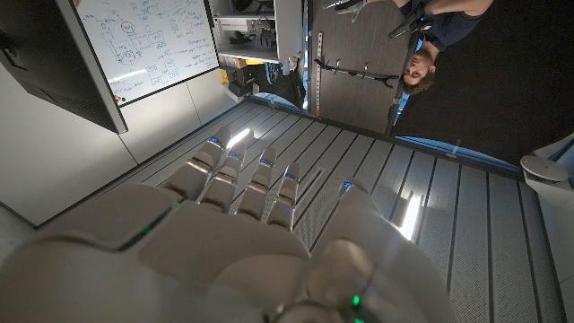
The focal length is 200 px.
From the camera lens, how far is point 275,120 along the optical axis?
2552 mm

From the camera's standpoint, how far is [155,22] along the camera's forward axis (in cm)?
165.2

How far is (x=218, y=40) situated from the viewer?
2092 millimetres

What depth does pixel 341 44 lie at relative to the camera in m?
1.834

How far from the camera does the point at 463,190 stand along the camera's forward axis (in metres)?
1.662

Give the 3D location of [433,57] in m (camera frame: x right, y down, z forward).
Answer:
(0.879, -0.586, 1.163)

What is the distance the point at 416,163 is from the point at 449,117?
1.440 ft

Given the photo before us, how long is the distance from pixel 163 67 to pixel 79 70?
162.0 centimetres

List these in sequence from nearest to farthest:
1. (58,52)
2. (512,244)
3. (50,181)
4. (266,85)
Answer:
(58,52) → (512,244) → (50,181) → (266,85)

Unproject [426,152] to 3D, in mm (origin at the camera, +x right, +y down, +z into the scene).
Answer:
(1417, -131, 1968)

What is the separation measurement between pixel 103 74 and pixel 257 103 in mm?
2474

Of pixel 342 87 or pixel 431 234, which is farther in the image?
pixel 342 87

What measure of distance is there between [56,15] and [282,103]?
235.8cm

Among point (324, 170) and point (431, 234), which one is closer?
point (431, 234)

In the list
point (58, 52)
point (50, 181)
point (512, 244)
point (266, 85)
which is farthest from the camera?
point (266, 85)

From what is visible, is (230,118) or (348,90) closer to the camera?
(348,90)

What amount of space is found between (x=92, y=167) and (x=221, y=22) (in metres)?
1.760

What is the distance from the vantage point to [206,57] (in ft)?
6.777

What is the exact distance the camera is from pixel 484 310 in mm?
1139

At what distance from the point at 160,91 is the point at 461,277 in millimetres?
2690

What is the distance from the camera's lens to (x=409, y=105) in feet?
6.041

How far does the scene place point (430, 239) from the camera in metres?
1.425

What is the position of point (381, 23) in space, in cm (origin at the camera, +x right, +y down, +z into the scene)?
(78.1, -104.5, 157.9)
